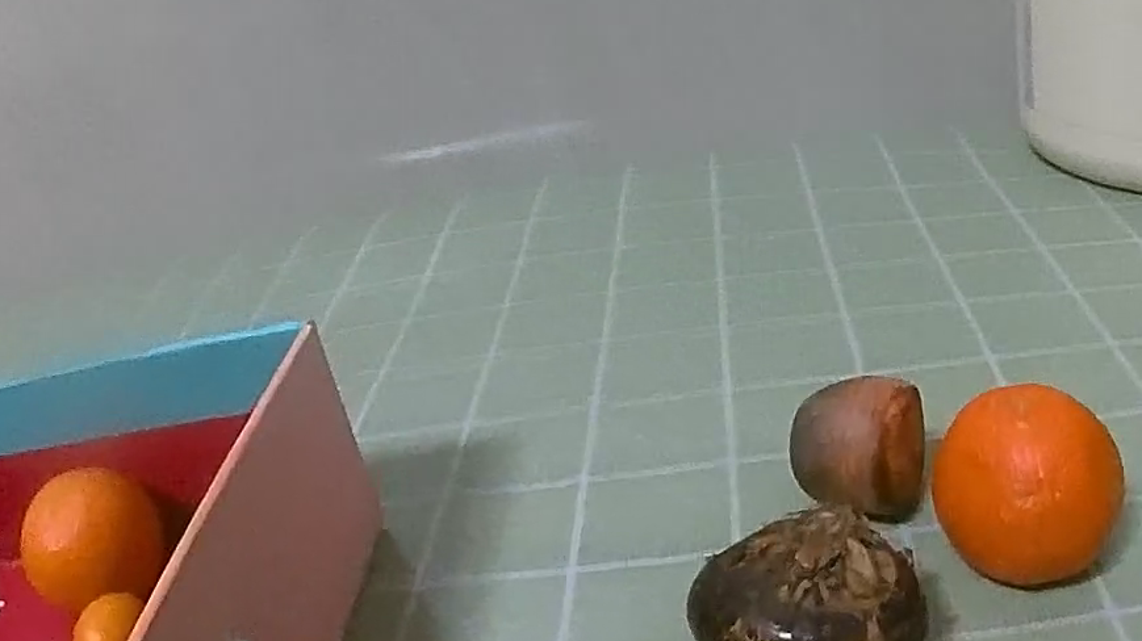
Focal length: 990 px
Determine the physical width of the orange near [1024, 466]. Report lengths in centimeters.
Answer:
3.8 cm
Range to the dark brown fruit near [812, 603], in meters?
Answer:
0.165 m
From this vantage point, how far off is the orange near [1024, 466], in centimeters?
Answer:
17.6 cm
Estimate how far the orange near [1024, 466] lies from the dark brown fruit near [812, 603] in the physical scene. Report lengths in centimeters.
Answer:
4.8 cm
